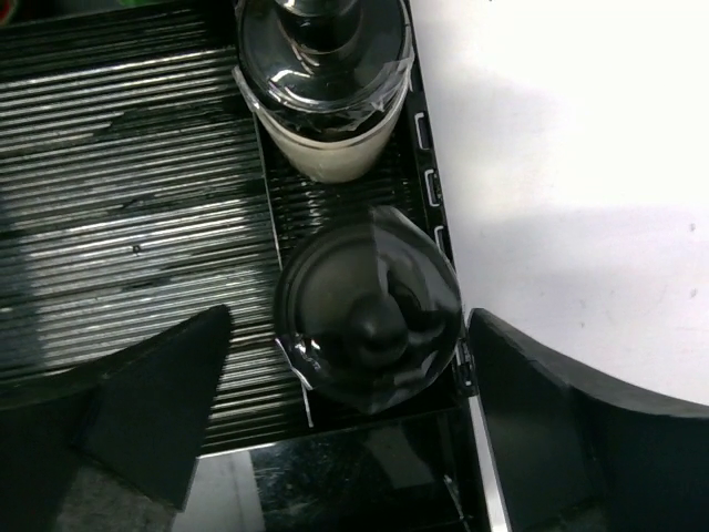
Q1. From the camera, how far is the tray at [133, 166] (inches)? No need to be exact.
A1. Its depth is about 9 inches.

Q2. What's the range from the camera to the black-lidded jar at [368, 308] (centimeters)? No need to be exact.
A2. The camera is 11 centimeters from the black-lidded jar at [368, 308].

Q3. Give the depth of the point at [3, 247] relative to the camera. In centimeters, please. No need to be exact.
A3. The camera is 23 centimeters from the point at [3, 247].

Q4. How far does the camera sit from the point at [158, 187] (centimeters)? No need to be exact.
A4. It's roughly 24 centimeters from the lens.

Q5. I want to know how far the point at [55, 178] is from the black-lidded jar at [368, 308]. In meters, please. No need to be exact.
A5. ~0.22 meters

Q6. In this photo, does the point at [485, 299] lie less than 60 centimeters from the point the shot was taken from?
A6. Yes

